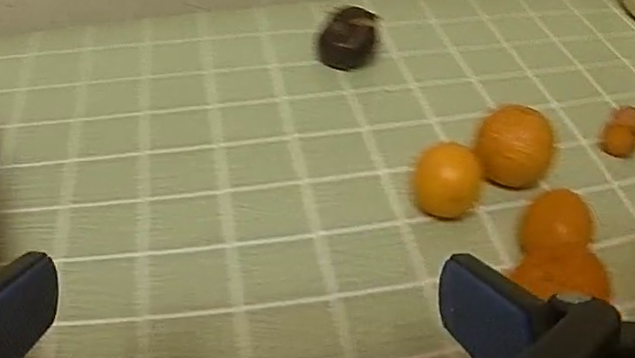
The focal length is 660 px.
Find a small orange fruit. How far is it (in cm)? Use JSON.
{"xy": [447, 168], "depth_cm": 27.0}
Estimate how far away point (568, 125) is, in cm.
33.5
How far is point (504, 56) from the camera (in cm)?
39.5
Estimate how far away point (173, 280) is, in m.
0.263
